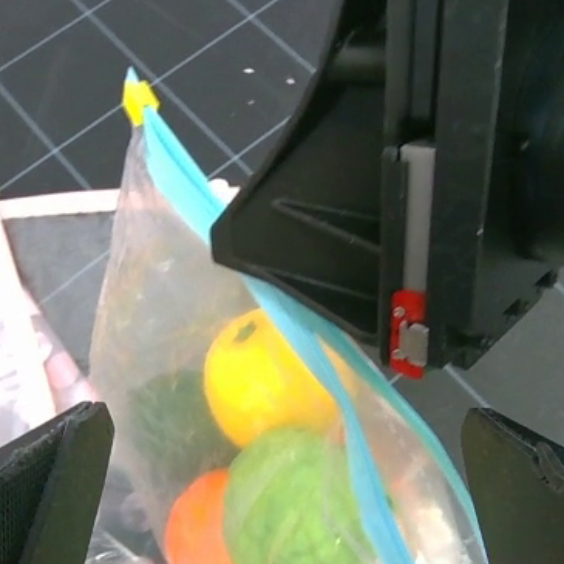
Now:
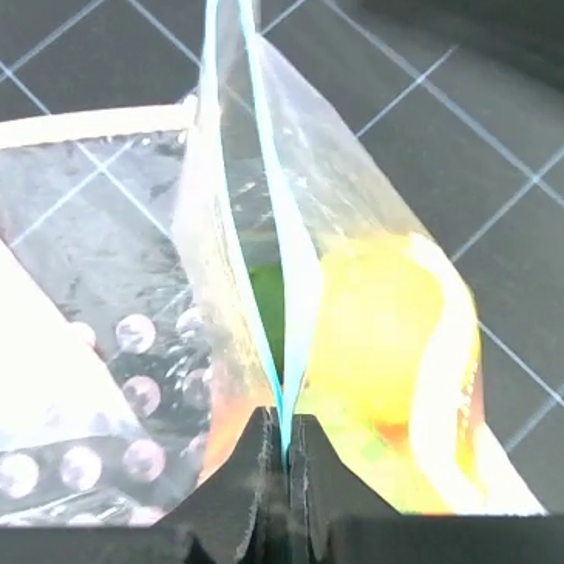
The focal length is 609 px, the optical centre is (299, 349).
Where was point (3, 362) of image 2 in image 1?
[22, 406]
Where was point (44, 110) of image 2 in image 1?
[83, 185]
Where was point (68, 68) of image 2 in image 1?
[107, 149]
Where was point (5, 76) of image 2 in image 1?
[52, 154]
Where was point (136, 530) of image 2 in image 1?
on the gripper
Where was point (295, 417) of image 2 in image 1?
moved
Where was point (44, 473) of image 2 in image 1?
hidden
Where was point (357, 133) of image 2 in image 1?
hidden
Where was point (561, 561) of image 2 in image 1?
on the gripper
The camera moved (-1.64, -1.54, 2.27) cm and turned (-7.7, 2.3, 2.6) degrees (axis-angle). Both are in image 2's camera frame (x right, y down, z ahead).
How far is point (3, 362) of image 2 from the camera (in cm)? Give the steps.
Match in image 1: (22, 406)
Lens distortion: small
Corrected for the turn = (22, 406) rotated by (7.7, -2.3, -2.6) degrees = (-6, 338)
Parallax in y = 338 - 362 = -24 px
Pixels from centre = 338 - 349 = -11 px
Depth = (focal length * move down - pixels from centre * move ahead) / parallax = (609 * (-1.54) - (-11) * 2.27) / (-24) = (-937.86 - (-24.97)) / (-24) = -912.89 / (-24) = 38.0 cm
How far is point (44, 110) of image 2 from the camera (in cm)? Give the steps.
Match in image 1: (83, 185)
Lens distortion: small
Corrected for the turn = (83, 185) rotated by (7.7, -2.3, -2.6) degrees = (35, 101)
Parallax in x = 35 - 44 = -9 px, too small to triangulate
Estimated depth ~ 42.9 cm
